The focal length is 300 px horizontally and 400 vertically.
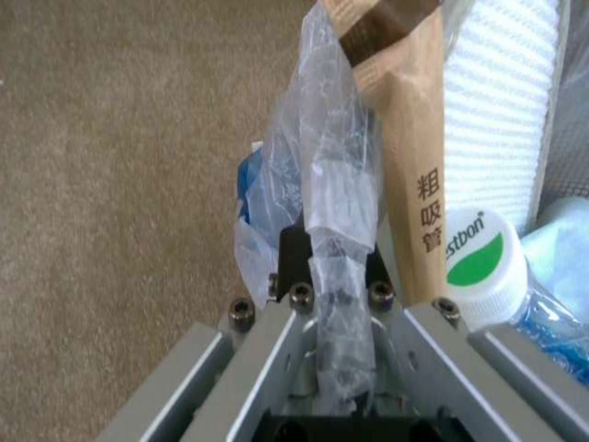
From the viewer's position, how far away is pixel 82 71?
403mm

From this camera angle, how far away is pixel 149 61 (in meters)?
0.430

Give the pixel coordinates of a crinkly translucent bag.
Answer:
[331, 185]

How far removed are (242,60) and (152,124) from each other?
0.158m

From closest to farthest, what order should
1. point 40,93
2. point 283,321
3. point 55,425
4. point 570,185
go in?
point 283,321, point 570,185, point 55,425, point 40,93

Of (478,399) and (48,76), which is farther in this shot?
(48,76)

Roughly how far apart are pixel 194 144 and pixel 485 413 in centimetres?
40.9

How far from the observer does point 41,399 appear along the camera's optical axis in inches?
11.77

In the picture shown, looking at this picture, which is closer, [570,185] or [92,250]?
[570,185]

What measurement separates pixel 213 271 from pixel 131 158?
155 millimetres

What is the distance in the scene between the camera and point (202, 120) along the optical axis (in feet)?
1.393

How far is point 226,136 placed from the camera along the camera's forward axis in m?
0.427

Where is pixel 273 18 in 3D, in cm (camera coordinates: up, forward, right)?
(26.2, 50.9, -3.4)

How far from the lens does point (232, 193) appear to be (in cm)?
40.6

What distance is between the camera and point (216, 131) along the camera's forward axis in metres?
0.426

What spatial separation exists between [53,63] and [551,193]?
544mm

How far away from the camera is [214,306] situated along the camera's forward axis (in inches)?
14.24

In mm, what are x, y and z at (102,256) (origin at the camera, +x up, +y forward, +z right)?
(-29, 347, -224)
